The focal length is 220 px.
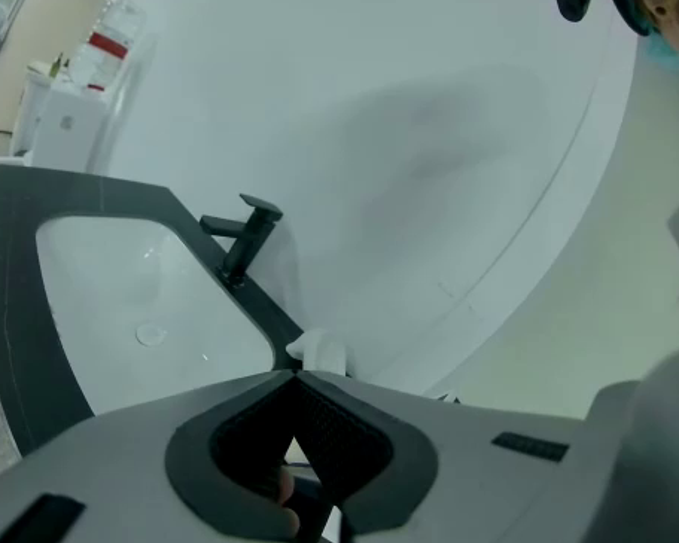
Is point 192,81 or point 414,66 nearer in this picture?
point 414,66

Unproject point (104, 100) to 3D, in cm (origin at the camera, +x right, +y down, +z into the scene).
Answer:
(-98.4, -77.0, 49.1)

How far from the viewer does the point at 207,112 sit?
46.6cm

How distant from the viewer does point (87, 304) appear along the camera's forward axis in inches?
9.62

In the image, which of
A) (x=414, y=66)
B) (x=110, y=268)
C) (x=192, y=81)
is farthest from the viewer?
(x=192, y=81)

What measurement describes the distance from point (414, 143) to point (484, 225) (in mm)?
191

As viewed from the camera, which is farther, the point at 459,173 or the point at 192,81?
the point at 192,81

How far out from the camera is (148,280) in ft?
1.26

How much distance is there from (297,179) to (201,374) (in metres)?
0.44

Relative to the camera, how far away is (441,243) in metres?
0.40

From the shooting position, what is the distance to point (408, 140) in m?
0.38

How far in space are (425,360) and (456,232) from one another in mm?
247

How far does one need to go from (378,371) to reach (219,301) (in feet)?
1.17

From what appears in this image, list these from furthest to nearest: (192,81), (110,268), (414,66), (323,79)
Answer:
(192,81) > (323,79) > (414,66) > (110,268)

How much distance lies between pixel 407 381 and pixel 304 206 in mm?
417

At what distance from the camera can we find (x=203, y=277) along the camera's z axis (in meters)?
0.41

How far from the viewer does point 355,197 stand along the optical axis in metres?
0.42

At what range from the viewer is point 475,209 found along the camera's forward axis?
14.81 inches

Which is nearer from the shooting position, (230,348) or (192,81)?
(230,348)

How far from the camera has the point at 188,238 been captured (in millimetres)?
442

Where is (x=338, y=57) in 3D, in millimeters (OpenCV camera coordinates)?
(22, -463, 378)

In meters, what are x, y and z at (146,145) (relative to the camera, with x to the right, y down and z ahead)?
(-0.654, -0.452, 0.536)

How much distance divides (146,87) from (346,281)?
3.453 ft
